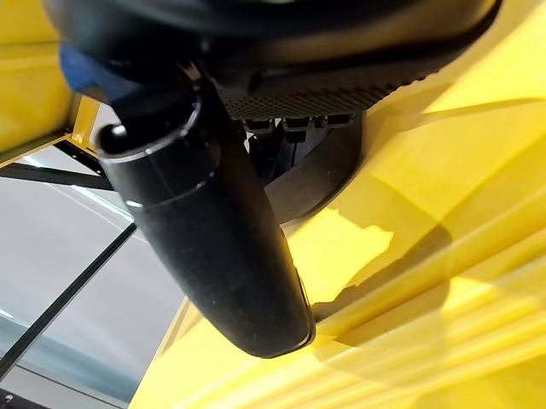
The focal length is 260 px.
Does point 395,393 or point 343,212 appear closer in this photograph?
point 395,393

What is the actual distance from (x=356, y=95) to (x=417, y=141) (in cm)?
9.3

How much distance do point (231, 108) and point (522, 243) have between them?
77 millimetres

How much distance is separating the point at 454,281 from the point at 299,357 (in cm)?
6.3

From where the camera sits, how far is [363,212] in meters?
0.136

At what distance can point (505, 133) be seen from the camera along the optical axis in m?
0.090

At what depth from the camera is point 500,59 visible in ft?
0.412

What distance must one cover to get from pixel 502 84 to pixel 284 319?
0.430 feet

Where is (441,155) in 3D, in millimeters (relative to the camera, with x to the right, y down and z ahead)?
(73, -25, 111)

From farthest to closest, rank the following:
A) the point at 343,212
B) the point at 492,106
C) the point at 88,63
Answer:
1. the point at 343,212
2. the point at 492,106
3. the point at 88,63

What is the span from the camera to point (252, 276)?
6.6 cm

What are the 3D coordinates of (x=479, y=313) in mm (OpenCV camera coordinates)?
(51, 25, 64)

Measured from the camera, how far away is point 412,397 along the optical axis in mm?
75

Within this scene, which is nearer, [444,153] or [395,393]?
[395,393]

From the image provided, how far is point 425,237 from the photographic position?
9.0cm

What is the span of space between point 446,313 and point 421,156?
0.268 ft

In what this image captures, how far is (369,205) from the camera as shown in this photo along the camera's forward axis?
13.4 centimetres

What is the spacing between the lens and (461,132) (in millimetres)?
110

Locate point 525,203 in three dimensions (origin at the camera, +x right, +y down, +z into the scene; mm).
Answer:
(66, -2, 67)

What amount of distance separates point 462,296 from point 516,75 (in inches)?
4.08

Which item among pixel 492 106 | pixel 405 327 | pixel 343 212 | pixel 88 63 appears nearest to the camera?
pixel 88 63

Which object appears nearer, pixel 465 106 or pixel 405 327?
pixel 405 327

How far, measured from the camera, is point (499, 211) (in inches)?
2.85
